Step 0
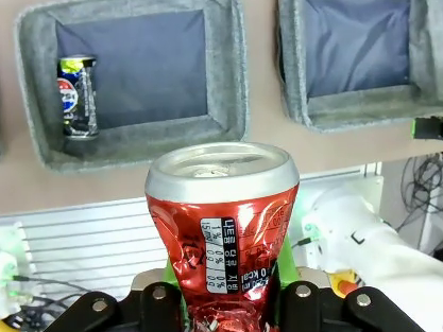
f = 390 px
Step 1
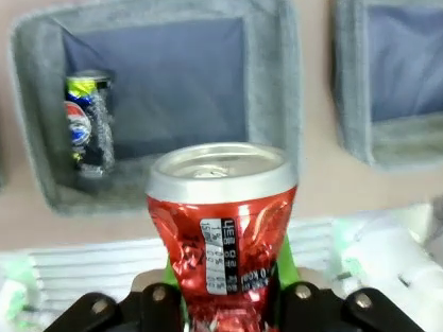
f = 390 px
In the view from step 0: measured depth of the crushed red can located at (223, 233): 108 millimeters
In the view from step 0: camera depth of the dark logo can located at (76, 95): 474 millimeters
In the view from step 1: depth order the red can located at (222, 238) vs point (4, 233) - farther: point (4, 233)
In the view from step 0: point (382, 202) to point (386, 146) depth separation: 1258 millimeters
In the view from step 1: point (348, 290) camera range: 753 millimeters
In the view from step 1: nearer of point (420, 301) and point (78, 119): point (78, 119)
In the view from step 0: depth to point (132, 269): 819 millimeters
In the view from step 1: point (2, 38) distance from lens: 380 millimeters
